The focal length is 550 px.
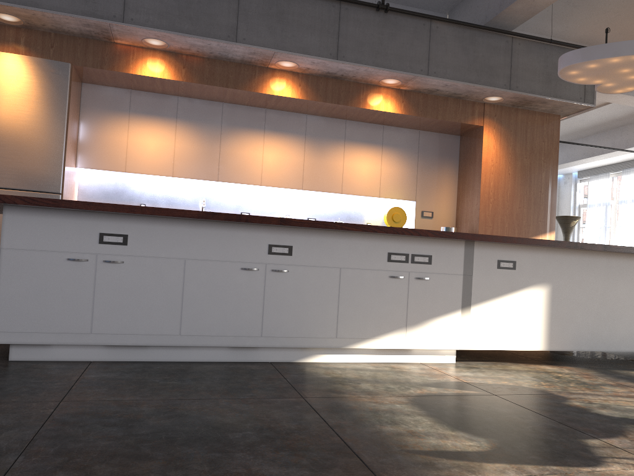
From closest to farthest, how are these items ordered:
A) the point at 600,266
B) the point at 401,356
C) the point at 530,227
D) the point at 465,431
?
the point at 465,431 → the point at 401,356 → the point at 600,266 → the point at 530,227

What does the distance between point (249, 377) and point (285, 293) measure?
0.69m

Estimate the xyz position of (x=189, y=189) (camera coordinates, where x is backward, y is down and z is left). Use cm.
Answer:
(-629, -69, 173)

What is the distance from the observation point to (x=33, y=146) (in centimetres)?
507

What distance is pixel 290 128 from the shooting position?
21.0 feet

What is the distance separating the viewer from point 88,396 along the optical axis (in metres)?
2.53

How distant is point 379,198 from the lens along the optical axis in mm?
6741

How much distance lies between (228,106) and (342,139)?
1.38 m

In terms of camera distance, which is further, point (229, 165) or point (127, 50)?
point (229, 165)

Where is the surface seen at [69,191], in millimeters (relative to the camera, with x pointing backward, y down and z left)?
(-5487, -588, 2710)

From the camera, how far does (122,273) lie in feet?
11.0

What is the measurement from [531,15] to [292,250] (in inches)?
161

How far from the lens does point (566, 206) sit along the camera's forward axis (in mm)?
17110

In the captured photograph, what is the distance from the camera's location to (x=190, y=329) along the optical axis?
3.48 metres

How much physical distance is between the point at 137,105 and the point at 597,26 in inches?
229

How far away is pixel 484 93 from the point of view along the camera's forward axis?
20.4ft

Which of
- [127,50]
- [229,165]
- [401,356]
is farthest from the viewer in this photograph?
[229,165]

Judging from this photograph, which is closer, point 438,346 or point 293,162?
point 438,346

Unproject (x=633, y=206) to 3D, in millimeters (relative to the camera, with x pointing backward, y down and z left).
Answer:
(-14609, -1169, -7815)

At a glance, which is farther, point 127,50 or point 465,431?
point 127,50

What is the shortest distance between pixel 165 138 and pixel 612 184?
540 inches

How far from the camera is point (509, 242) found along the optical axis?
404 centimetres

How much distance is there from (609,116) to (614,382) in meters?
8.81
